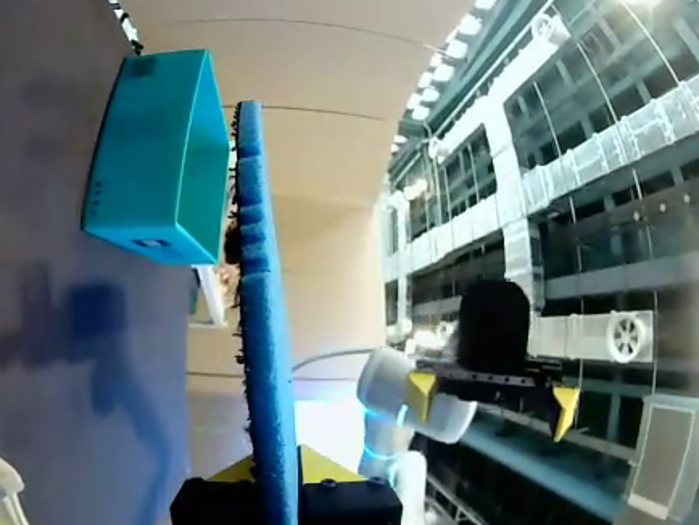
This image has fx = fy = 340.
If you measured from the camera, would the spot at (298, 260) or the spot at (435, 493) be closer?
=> the spot at (298, 260)
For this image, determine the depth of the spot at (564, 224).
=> 4.1 m
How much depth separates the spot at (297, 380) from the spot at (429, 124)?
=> 4.5 m
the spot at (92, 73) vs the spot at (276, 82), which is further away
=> the spot at (276, 82)
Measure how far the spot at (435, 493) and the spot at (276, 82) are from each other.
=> 7.0 m
